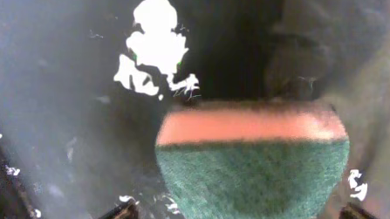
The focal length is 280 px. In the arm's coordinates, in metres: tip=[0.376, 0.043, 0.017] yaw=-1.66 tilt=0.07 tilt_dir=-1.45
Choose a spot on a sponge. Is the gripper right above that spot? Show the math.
Sponge: pixel (249, 175)
Spot straight below the gripper: (237, 217)
Error right in the picture ≈ 0.002 m
Error up in the picture ≈ 0.023 m
Picture right, in the arm's axes = (cos(yaw), sin(yaw)) = (cos(-1.66), sin(-1.66)) = (-0.089, -0.996)
Picture up, in the arm's axes = (-sin(yaw), cos(yaw)) = (0.996, -0.089)
Move = error right × picture right + error up × picture up = 0.002 × (-0.089, -0.996) + 0.023 × (0.996, -0.089) = (0.023, -0.004) m
Target = tip + move = (0.376, 0.043) + (0.023, -0.004) = (0.399, 0.039) m
Distance to move = √(0.023² + (-0.004)²) = 0.023 m
Lined up (within 0.02 m)? 0.023 ≥ 0.02, so no
